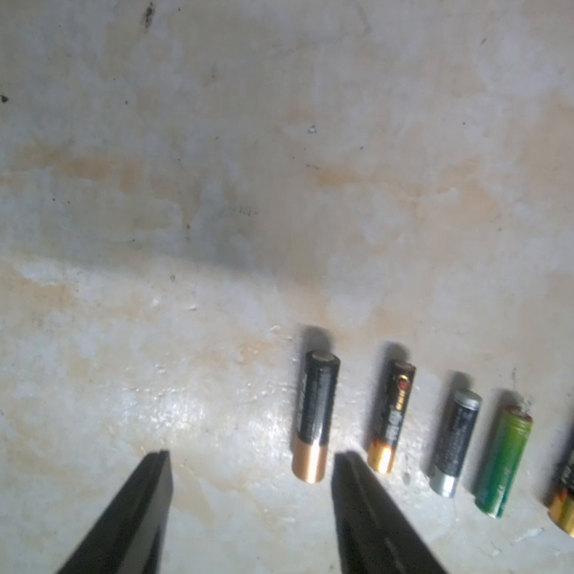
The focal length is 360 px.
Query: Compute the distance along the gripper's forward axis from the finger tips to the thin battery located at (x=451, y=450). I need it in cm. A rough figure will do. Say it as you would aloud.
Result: four centimetres
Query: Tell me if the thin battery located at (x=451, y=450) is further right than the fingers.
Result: yes
